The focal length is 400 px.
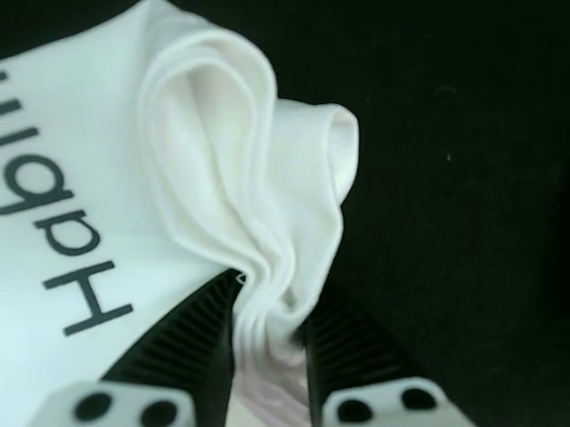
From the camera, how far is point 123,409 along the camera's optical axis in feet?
0.236

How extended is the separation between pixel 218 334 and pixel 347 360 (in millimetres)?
31

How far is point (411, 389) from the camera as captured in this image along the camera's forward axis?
7.9 cm

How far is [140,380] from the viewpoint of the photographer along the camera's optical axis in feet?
0.275

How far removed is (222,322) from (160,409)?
0.029 metres

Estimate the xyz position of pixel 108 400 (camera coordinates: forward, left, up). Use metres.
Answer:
(0.075, 0.035, -0.035)

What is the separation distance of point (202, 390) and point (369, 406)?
3.4 cm

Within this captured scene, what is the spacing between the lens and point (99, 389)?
0.248ft

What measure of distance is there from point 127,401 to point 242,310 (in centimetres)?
4.1

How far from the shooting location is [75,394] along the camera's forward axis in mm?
75

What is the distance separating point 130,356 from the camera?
0.089 meters

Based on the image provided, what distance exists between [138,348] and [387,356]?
5.6 centimetres

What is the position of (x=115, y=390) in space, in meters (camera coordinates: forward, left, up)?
(0.075, 0.034, -0.033)

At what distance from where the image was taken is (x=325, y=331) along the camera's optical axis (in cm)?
9.9

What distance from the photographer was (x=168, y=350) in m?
0.091

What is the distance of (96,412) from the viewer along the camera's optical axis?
0.073 m

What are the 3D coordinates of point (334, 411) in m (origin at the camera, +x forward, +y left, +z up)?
(0.075, -0.007, -0.037)
